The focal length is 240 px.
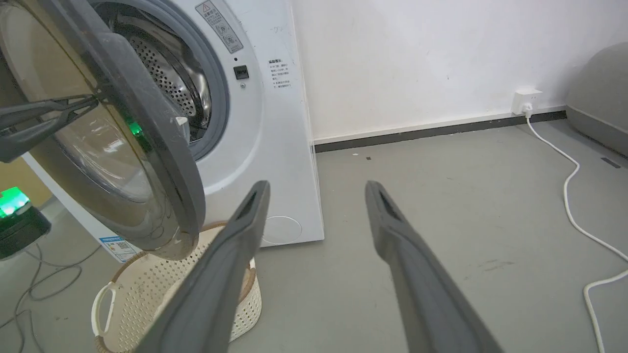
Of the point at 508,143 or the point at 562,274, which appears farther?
the point at 508,143

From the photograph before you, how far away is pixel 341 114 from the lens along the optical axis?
97.4 centimetres

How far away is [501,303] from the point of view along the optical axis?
1.595 feet

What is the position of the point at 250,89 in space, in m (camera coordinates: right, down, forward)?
(-0.113, -0.155, 0.431)

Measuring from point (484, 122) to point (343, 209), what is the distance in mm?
761

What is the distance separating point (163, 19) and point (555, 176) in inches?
44.09

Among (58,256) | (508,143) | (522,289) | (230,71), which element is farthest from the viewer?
(508,143)

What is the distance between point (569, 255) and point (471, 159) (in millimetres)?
427

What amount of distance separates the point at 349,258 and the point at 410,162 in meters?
0.496

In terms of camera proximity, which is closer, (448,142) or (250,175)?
(250,175)

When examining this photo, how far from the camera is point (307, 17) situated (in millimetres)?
780

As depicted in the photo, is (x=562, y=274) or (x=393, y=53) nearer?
(x=562, y=274)

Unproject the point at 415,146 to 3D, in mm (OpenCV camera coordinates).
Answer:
(434, -121, 1011)

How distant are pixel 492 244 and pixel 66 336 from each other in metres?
1.096

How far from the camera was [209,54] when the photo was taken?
39.5cm

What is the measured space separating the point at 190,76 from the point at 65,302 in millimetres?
745

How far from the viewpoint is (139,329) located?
1.606 feet

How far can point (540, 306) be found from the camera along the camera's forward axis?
46.6 centimetres

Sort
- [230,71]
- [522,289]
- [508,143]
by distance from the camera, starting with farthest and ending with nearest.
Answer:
[508,143]
[522,289]
[230,71]

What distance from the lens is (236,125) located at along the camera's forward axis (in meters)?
0.470

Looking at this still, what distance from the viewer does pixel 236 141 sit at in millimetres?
491

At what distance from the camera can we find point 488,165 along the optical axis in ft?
2.761

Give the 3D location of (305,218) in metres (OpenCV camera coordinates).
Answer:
(-0.019, 0.108, 0.603)
